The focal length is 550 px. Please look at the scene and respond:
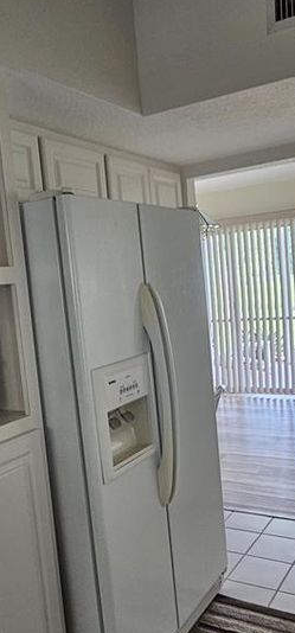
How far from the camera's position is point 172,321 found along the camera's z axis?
7.01 feet

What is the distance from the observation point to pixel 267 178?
6.21 metres

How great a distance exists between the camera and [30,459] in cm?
167

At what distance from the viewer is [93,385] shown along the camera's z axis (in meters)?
1.69

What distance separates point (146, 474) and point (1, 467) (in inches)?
22.0

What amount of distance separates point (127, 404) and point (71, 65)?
48.2 inches

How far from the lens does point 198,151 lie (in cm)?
312

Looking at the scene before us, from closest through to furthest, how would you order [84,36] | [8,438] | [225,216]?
[8,438], [84,36], [225,216]

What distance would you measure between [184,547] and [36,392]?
94 cm

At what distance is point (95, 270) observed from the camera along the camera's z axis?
1.73 meters

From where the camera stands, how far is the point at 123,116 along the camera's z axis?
237 centimetres

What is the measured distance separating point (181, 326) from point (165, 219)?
426 mm

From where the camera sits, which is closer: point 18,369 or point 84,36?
point 18,369

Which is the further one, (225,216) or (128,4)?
(225,216)

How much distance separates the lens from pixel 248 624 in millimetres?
2241

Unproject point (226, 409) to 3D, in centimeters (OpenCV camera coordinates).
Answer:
(88, 103, 598)

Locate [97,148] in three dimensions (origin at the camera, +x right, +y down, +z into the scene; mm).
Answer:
(-240, -807, 2683)

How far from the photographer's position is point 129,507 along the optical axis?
1813mm

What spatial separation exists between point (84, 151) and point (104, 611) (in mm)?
1936

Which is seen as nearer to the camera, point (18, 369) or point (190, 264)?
point (18, 369)

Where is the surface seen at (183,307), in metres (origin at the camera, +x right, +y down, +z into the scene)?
(0.14, -0.03, 2.22)

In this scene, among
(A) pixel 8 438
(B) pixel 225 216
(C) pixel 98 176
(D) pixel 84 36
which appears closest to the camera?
(A) pixel 8 438

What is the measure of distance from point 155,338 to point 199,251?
60cm
